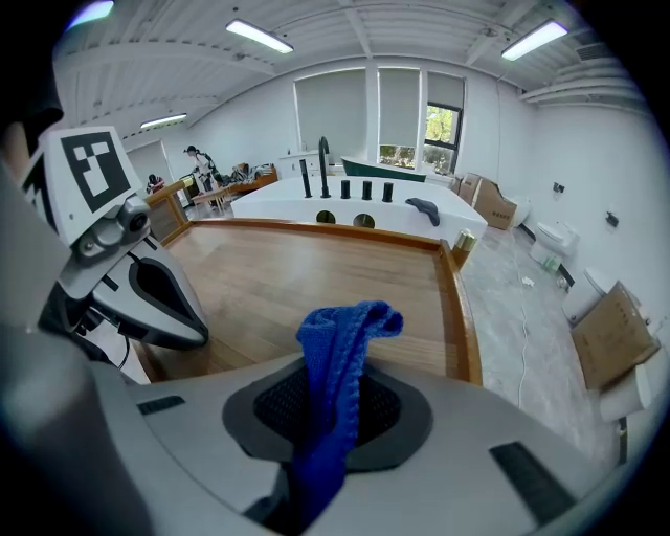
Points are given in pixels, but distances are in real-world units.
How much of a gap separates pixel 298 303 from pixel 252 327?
5.2 centimetres

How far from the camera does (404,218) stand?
666mm

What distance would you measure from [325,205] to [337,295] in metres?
0.699

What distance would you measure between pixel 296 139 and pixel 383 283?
407.4cm

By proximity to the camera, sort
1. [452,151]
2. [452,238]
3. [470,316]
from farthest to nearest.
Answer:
[452,151], [452,238], [470,316]

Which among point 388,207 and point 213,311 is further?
point 388,207

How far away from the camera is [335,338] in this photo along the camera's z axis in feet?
0.280

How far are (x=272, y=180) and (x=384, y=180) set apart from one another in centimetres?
335.1

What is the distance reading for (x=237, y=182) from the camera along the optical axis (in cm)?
326.4

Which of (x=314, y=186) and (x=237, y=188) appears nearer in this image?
(x=314, y=186)

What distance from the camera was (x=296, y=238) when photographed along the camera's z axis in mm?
258

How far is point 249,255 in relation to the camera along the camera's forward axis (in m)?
0.233

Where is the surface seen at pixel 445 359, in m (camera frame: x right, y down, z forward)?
(0.092, 0.068, 0.105)

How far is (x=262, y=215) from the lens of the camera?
903 mm

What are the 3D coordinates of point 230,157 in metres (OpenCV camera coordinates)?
(-2.720, -3.200, 3.250)

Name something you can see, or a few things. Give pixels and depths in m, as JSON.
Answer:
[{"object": "crumpled blue knitted cloth", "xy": [341, 347], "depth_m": 0.079}]

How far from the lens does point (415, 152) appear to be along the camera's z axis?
2.529 meters

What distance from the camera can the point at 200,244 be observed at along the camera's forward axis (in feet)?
0.947
